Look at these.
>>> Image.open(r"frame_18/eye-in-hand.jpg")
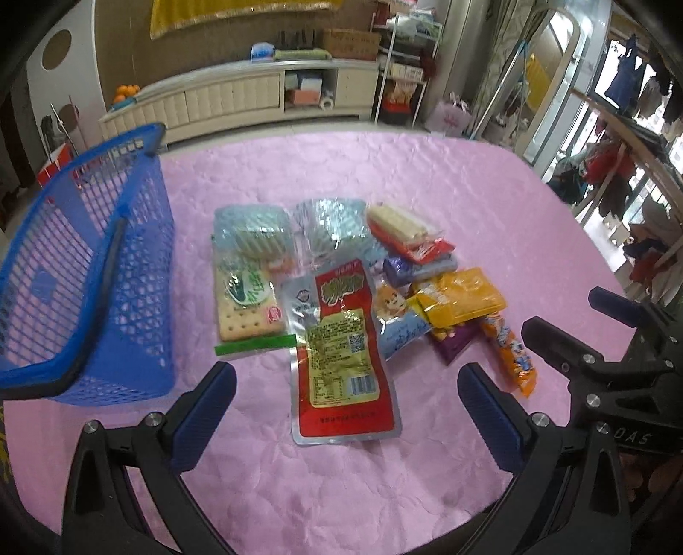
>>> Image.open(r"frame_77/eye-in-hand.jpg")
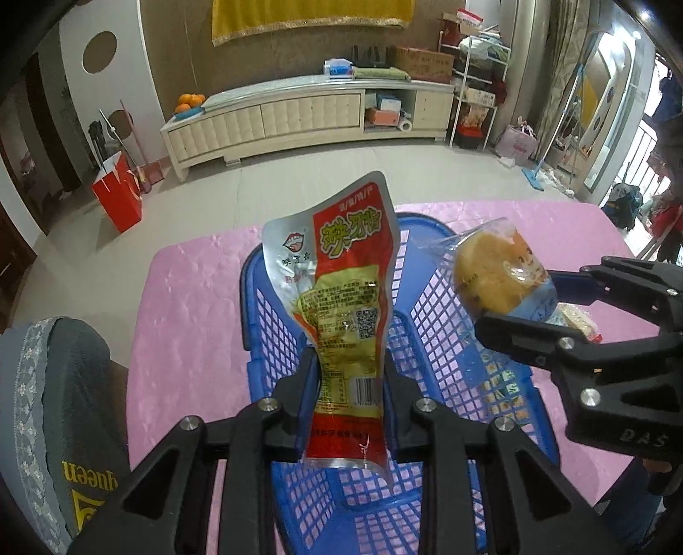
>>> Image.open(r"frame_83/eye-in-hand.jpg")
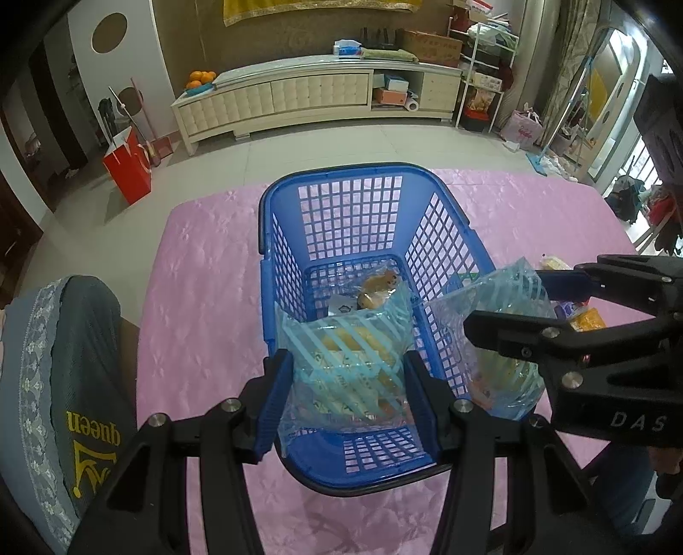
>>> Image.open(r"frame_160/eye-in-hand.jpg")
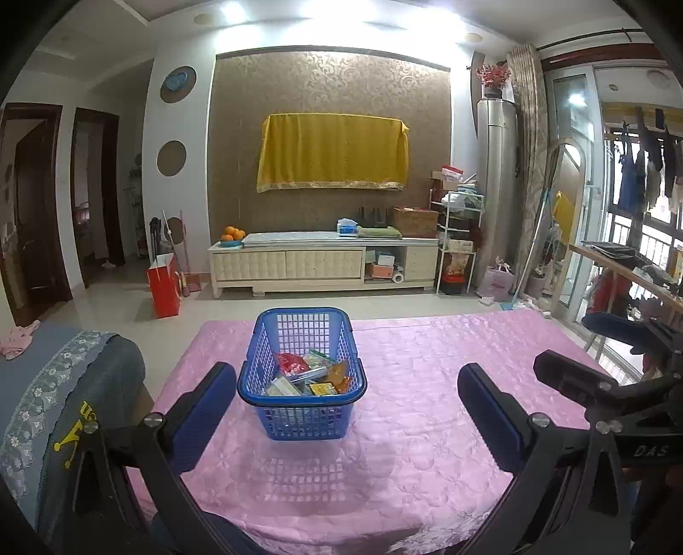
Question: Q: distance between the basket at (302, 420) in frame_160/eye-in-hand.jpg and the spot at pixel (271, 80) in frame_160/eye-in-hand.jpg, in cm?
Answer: approx 226.5 centimetres

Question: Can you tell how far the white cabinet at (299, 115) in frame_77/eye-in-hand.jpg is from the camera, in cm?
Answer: Roughly 117.4 centimetres from the viewpoint.

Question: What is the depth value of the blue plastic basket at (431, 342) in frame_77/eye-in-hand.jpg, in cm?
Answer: Roughly 26.0 centimetres.

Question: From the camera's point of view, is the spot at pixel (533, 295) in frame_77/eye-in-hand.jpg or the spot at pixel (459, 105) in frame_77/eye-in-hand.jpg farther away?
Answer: It's the spot at pixel (459, 105) in frame_77/eye-in-hand.jpg.

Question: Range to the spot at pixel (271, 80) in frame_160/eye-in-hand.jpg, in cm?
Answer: 154.6 centimetres, roughly.

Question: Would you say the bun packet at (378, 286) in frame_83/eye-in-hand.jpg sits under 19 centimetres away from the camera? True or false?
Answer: False

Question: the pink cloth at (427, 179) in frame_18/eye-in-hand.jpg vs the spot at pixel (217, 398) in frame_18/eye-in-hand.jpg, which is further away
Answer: The pink cloth at (427, 179) in frame_18/eye-in-hand.jpg, by depth.

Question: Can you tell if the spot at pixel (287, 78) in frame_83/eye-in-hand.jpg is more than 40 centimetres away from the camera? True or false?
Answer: True

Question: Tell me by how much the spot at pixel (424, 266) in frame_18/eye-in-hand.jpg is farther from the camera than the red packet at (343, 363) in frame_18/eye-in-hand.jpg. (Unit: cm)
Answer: It's 6.0 centimetres farther away.

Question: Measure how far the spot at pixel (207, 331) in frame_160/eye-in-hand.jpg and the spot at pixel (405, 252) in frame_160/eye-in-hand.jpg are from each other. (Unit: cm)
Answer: Estimated: 155.6 centimetres.

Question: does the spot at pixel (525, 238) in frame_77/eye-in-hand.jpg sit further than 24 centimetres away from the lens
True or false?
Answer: True

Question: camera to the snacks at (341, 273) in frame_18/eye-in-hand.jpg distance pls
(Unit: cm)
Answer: Looks like 21.2 centimetres.

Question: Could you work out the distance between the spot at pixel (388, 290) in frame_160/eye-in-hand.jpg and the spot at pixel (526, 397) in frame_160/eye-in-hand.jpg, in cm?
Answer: Close to 160.5 centimetres.

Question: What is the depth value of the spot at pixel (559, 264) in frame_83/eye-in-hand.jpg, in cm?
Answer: Close to 32.1 centimetres.

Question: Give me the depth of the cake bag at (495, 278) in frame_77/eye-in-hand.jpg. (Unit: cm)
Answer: That's 11.1 centimetres.

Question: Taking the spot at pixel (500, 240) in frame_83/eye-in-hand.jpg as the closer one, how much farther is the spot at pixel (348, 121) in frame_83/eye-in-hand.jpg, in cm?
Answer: About 100.7 centimetres.

